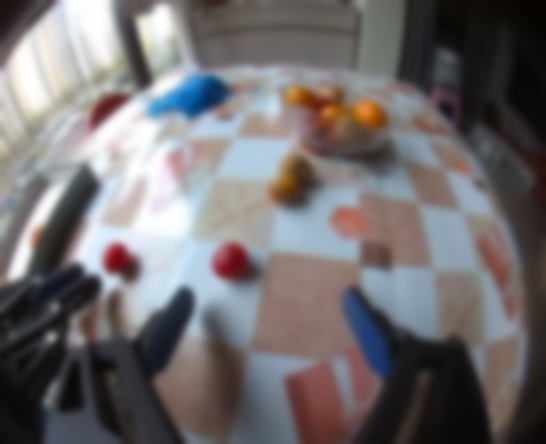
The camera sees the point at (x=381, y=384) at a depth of 88 mm.
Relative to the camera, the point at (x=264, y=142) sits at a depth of 208 mm.
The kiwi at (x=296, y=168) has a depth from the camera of 154 mm.
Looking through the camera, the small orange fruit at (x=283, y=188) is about 148 mm away.
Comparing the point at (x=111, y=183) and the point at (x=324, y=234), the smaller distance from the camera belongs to the point at (x=324, y=234).
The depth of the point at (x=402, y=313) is 110 mm.
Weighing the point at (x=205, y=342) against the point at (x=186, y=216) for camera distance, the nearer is the point at (x=205, y=342).
